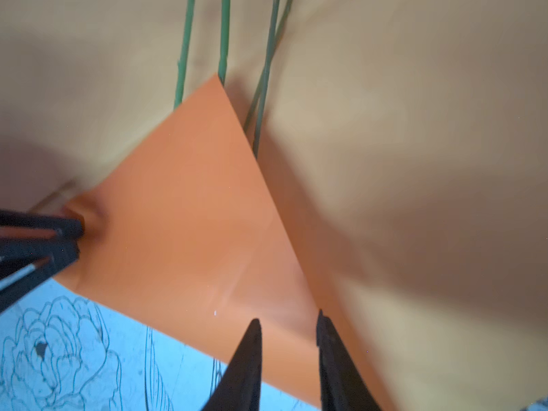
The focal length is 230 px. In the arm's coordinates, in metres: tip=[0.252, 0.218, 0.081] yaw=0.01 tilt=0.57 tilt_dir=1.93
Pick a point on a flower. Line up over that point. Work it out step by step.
Flower: pixel (60, 370)
Going straight down, the gripper lands at: (307, 283)
Error right in the picture ≈ -0.222 m
Error up in the picture ≈ -0.083 m
Picture right, in the arm's axes = (cos(yaw), sin(yaw)) = (cos(0.01), sin(0.01)) = (1.000, 0.010)
Picture up, in the arm's axes = (-sin(yaw), cos(yaw)) = (-0.010, 1.000)
Move = error right × picture right + error up × picture up = -0.222 × (1.000, 0.010) + (-0.083) × (-0.010, 1.000) = (-0.221, -0.085) m
New position = tip + move = (0.252, 0.218) + (-0.221, -0.085) = (0.031, 0.133) m
Length of the move = √((-0.221)² + (-0.085)²) = 0.237 m
Lined up before moving (within 0.02 m)? 0.237 ≥ 0.02, so no
